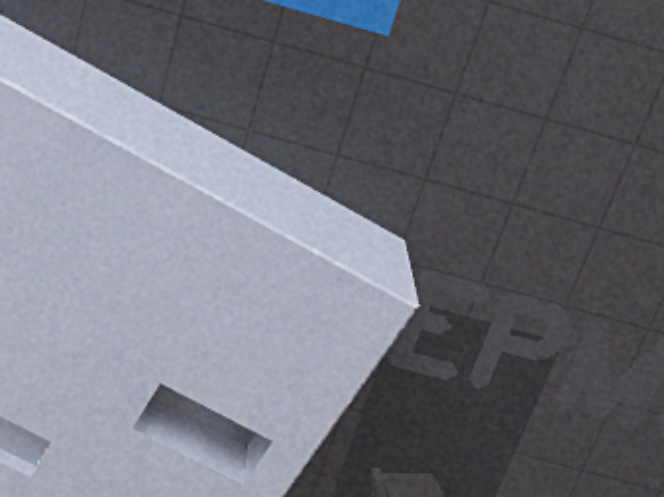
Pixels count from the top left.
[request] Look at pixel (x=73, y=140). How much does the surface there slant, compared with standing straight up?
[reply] 90°
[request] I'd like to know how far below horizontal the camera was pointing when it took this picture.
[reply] 67°
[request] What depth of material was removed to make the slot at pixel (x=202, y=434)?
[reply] 1cm
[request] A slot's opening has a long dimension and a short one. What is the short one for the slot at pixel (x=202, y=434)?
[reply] 1cm
